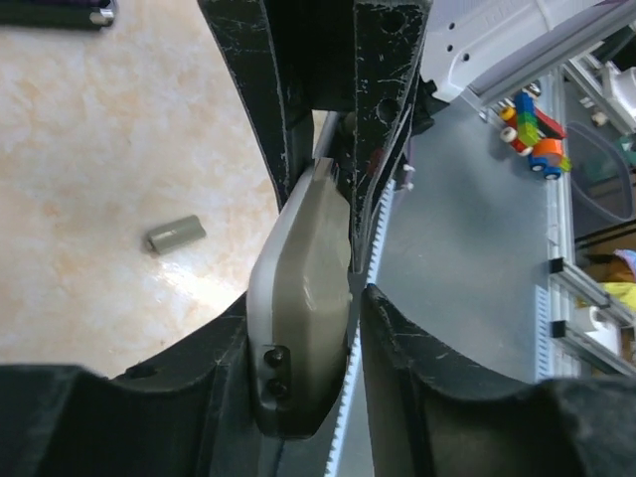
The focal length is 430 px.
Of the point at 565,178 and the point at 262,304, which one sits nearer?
the point at 262,304

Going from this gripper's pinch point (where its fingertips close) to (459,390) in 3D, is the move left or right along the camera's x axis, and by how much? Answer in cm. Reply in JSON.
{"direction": "right", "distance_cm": 2.2}

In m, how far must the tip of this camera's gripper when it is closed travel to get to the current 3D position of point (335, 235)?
0.03

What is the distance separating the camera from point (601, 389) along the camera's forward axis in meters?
0.03

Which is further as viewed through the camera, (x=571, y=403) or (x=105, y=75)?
(x=105, y=75)

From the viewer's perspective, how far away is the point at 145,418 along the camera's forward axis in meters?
0.05

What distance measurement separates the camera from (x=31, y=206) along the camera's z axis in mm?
345

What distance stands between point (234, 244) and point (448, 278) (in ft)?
1.08

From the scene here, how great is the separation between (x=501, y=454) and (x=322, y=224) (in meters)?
0.09

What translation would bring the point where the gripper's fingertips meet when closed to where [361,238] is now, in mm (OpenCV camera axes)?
(20, -20, 39)

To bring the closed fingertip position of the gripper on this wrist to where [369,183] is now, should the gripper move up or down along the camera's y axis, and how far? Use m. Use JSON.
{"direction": "up", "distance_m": 0.041}

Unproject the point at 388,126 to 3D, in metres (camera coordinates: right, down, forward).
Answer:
(0.025, -0.040, 0.155)

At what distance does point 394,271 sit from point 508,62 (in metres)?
0.46

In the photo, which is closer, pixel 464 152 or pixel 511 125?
pixel 464 152

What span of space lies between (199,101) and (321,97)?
1.041 feet

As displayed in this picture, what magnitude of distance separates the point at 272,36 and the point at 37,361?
0.31m

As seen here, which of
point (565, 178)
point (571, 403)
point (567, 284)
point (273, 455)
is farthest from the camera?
point (565, 178)

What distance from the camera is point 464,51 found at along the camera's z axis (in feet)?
1.40

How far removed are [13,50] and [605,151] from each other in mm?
1318

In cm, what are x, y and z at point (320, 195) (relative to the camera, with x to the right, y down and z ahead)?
(0.1, -1.4, 14.2)

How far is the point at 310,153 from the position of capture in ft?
0.66

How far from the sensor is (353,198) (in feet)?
0.57

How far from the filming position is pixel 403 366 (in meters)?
0.08

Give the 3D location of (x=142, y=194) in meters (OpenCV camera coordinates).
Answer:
(-0.165, -0.042, 0.401)

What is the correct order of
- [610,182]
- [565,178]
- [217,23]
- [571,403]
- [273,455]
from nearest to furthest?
[571,403], [217,23], [273,455], [565,178], [610,182]

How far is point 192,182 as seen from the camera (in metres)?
0.43

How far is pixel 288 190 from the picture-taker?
17.9cm
